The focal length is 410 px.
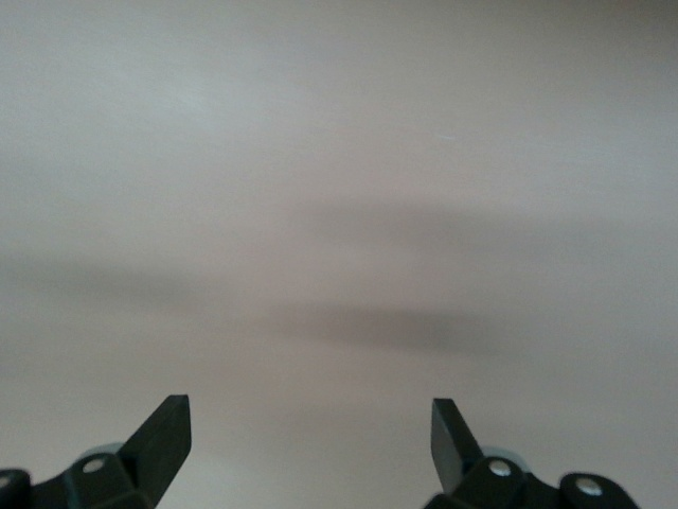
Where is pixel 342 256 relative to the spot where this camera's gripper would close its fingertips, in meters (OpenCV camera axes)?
(0.012, -0.060, 0.179)

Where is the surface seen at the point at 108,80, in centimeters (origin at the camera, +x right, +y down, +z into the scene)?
(-17.6, -13.3, 30.7)

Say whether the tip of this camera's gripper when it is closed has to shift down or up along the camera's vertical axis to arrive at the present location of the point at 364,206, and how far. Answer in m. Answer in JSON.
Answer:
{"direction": "up", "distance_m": 0.100}

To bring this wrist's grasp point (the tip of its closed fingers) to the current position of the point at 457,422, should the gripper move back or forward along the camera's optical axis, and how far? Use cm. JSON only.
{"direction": "back", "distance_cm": 3.7}

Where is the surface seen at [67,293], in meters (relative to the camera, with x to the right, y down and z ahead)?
(-0.235, 0.032, 0.348)

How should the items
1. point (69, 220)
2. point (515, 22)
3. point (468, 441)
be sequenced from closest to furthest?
point (468, 441) → point (515, 22) → point (69, 220)

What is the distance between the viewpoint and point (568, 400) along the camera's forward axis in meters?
0.379

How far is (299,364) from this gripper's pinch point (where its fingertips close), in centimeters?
20.8

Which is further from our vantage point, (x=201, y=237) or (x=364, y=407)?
(x=364, y=407)

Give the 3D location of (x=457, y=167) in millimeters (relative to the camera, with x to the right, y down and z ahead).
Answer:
(92, -71, 325)

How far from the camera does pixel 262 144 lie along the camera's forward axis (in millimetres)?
320

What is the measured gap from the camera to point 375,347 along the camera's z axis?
0.363 m

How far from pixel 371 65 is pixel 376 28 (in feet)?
0.085

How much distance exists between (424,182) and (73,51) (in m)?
0.283

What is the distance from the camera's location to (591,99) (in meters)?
0.313

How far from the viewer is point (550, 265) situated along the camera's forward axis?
346mm

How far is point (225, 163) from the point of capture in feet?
1.059

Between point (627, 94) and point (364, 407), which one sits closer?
point (627, 94)

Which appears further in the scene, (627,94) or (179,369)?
(179,369)

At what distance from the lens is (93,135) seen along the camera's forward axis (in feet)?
1.039

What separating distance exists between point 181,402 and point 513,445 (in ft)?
1.172

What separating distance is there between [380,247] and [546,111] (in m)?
0.166

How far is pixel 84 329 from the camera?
0.356 meters

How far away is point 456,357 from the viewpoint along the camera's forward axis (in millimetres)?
367

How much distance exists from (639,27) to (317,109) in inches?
9.69

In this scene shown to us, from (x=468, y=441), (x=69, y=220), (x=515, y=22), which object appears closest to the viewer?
(x=468, y=441)

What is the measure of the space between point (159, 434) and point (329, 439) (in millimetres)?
292
